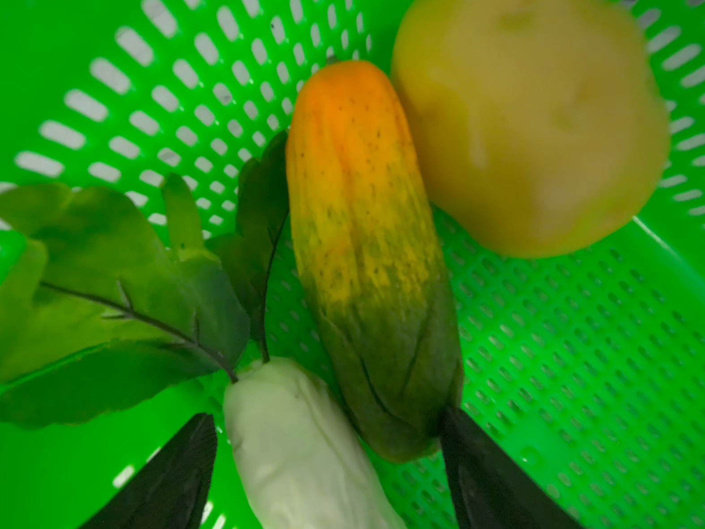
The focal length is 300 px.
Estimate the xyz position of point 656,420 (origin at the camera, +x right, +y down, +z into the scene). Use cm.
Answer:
(13.6, 6.6, 15.3)

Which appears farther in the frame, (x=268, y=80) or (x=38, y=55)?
(x=268, y=80)

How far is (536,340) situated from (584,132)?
0.296 ft

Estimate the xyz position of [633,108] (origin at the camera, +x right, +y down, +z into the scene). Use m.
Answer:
(0.081, -0.043, 0.095)

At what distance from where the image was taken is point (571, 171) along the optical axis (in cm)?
9.6

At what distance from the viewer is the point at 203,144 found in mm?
105

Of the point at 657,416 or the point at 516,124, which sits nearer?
the point at 516,124

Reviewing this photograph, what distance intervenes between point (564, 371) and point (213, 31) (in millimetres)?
188

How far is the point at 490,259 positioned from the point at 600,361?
0.216ft

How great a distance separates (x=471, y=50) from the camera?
0.307 ft

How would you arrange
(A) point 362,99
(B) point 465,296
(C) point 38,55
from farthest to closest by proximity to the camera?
1. (B) point 465,296
2. (A) point 362,99
3. (C) point 38,55

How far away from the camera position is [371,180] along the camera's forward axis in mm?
90

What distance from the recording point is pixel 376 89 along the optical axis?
0.092m

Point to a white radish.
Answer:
(295, 450)

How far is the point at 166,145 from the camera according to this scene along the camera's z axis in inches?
3.73

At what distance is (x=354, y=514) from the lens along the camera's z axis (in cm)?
9.6

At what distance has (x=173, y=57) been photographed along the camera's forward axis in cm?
7.8

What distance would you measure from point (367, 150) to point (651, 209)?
0.140 m
